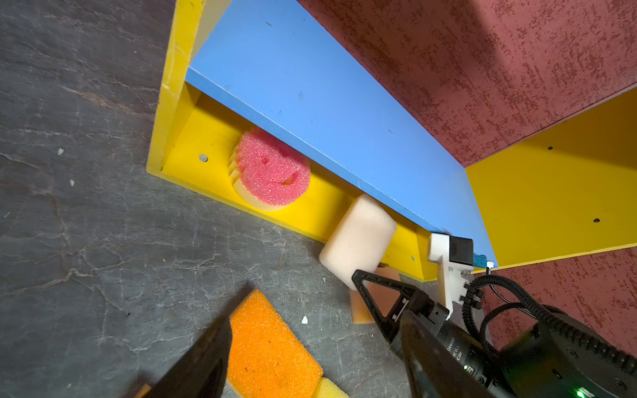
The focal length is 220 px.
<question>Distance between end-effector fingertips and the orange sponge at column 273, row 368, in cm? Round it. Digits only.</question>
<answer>17</answer>
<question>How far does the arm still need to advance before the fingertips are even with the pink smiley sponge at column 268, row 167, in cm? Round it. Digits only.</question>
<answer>20</answer>
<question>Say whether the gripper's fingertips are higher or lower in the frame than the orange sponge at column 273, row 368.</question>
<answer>higher</answer>
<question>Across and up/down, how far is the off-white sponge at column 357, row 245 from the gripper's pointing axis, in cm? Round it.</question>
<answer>right by 6; down by 10</answer>
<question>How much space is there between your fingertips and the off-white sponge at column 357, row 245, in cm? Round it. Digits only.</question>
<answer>22</answer>
